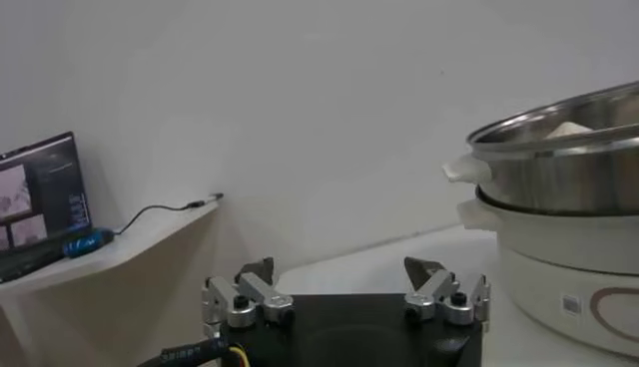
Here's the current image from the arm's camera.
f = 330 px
Operator: I'm trying to figure out if the spot at (95, 92) or the spot at (536, 212) is closer to the camera. Which? Tell me briefly.
Robot: Closer: the spot at (536, 212)
Operator: the depth at the spot at (262, 21)? No need to be exact. Answer in a sentence.
Robot: It's 685 mm away.
Operator: How far back from the lens is the spot at (376, 125)? No need to be exact. Tell me briefly.
Robot: Close to 701 mm.
Operator: Estimate depth: the spot at (130, 134). No need to be exact. Tell me briefly.
Robot: 758 mm from the camera.
Operator: For the log: distance between the spot at (95, 92) and the spot at (151, 282)? No need to be exact. Tell me briefly.
Robot: ~475 mm
Operator: camera distance: the spot at (363, 112) less than the spot at (151, 282)? Return a boolean.
Robot: true
Operator: What distance separates the spot at (363, 112) from the spot at (536, 212)? No need to be exact. Tell me briefly.
Robot: About 445 mm, straight-line.
Operator: Find the real distance, not the image one, between the spot at (376, 125) and the spot at (262, 21). No need to be exact. Answer in a sentence.
Robot: I'd say 325 mm.
